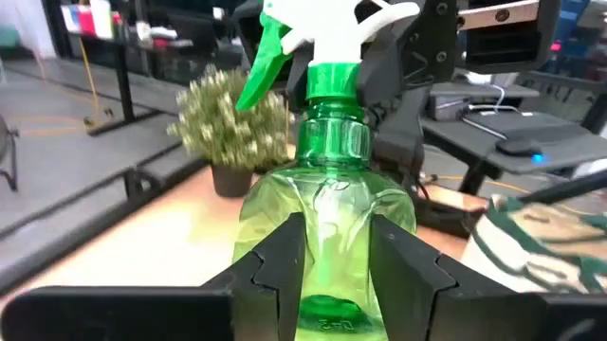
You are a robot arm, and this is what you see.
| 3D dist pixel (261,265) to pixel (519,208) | 16.6 inches. |
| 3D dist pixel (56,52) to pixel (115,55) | 109.2 inches. |
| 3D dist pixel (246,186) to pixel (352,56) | 18.1 inches. |
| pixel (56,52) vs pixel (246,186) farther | Pixel (56,52). |
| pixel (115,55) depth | 100.3 inches. |
